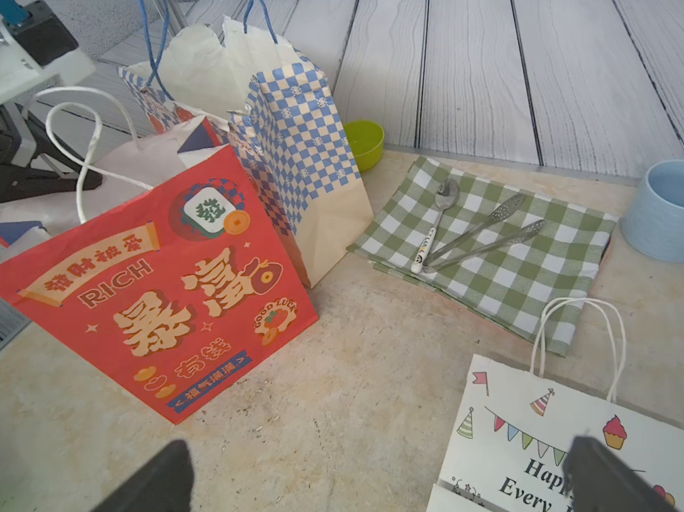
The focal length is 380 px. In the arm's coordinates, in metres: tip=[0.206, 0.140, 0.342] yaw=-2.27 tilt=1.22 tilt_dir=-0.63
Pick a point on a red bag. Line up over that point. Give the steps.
Red bag: at (170, 290)
Going straight down, the gripper lands: below the picture
Offset right in the picture ≈ -0.234 m
Offset up in the picture ≈ 0.174 m
Picture right, in the arm's axes = (cos(yaw), sin(yaw)) = (cos(-2.27), sin(-2.27)) = (-0.644, -0.765)
Picture up, in the arm's axes = (-sin(yaw), cos(yaw)) = (0.765, -0.644)
Move = offset right × picture right + offset up × picture up = -0.234 × (-0.644, -0.765) + 0.174 × (0.765, -0.644) = (0.284, 0.067) m
New position = tip + move = (0.206, 0.140) + (0.284, 0.067) = (0.490, 0.207) m
Distance to move = √(0.284² + 0.067²) = 0.292 m
Lined up before the move (within 0.02 m)? 0.292 ≥ 0.02, so no
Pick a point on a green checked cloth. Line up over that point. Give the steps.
Green checked cloth: at (502, 283)
Going straight down, the gripper lands: below the picture
Offset right in the picture ≈ 0.095 m
Offset up in the picture ≈ 0.257 m
Picture right, in the arm's axes = (cos(yaw), sin(yaw)) = (cos(-2.27), sin(-2.27)) = (-0.644, -0.765)
Picture up, in the arm's axes = (-sin(yaw), cos(yaw)) = (0.765, -0.644)
Move = offset right × picture right + offset up × picture up = 0.095 × (-0.644, -0.765) + 0.257 × (0.765, -0.644) = (0.135, -0.238) m
New position = tip + move = (0.206, 0.140) + (0.135, -0.238) = (0.341, -0.098) m
Distance to move = √(0.135² + (-0.238)²) = 0.274 m
Lined up before the move (within 0.02 m)? 0.274 ≥ 0.02, so no
